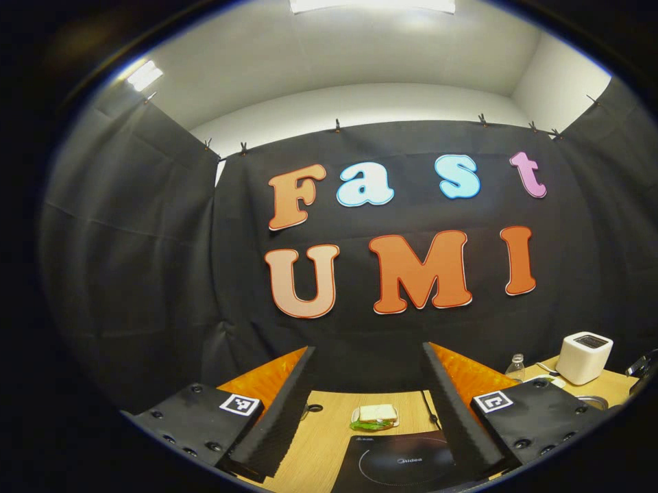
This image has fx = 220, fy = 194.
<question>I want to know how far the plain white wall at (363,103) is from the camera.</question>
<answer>162.0 cm</answer>
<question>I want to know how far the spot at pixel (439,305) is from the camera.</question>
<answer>66.8 cm</answer>
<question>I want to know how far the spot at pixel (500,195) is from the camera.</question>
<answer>64.8 cm</answer>
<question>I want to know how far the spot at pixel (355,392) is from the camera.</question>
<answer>69.9 cm</answer>
